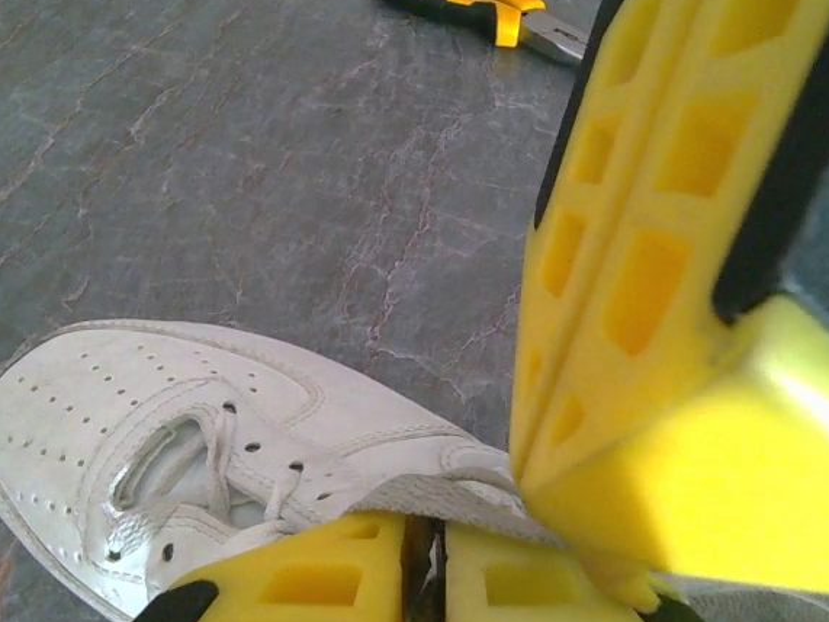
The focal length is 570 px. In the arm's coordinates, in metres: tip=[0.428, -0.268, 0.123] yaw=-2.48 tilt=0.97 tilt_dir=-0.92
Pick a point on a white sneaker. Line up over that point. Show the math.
White sneaker: at (144, 452)
Going straight down, the gripper lands at: (416, 528)
Gap right in the picture ≈ -0.066 m
Gap up in the picture ≈ 0.023 m
Picture right, in the arm's axes = (cos(yaw), sin(yaw)) = (cos(-2.48), sin(-2.48)) = (-0.789, -0.614)
Picture up, in the arm's axes = (-sin(yaw), cos(yaw)) = (0.614, -0.789)
Move = gap right × picture right + gap up × picture up = -0.066 × (-0.789, -0.614) + 0.023 × (0.614, -0.789) = (0.066, 0.022) m
Target = tip + move = (0.428, -0.268) + (0.066, 0.022) = (0.494, -0.246) m
Length of the move = √(0.066² + 0.022²) = 0.070 m
Already lined up (within 0.02 m)? 0.070 ≥ 0.02, so no
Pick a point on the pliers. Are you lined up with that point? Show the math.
Pliers: at (508, 16)
Going straight down, the gripper lands at: (416, 528)
Gap right in the picture ≈ 0.050 m
Gap up in the picture ≈ 0.264 m
Picture right, in the arm's axes = (cos(yaw), sin(yaw)) = (cos(-2.48), sin(-2.48)) = (-0.789, -0.614)
Picture up, in the arm's axes = (-sin(yaw), cos(yaw)) = (0.614, -0.789)
Move = gap right × picture right + gap up × picture up = 0.050 × (-0.789, -0.614) + 0.264 × (0.614, -0.789) = (0.123, -0.239) m
Target = tip + move = (0.428, -0.268) + (0.123, -0.239) = (0.551, -0.507) m
Length of the move = √(0.123² + (-0.239)²) = 0.269 m
Lined up (within 0.02 m)? 0.269 ≥ 0.02, so no
